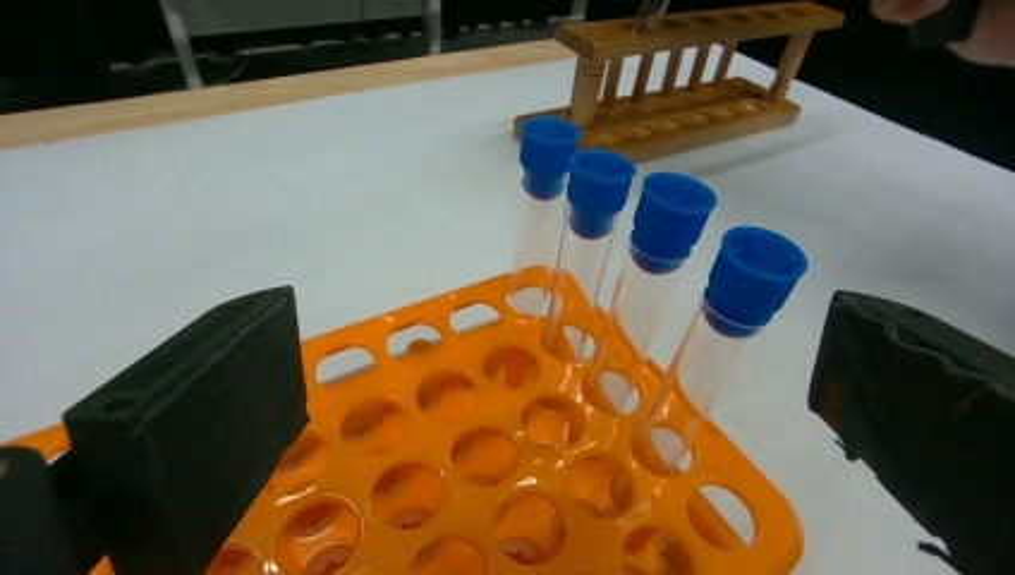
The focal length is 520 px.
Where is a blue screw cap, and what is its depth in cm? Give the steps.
Location: (760, 267)
Opposite edges: (712, 269), (788, 296)
Size in pixels = √((788 - 712)² + (296 - 269)²) = 81 px
True size ≈ 1.5 cm
Distance = focal length × true size / size in pixels = 520 × 1.5 / 81 = 9.6 cm
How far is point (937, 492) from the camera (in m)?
0.066
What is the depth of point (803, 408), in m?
0.223
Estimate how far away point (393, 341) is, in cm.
23.0
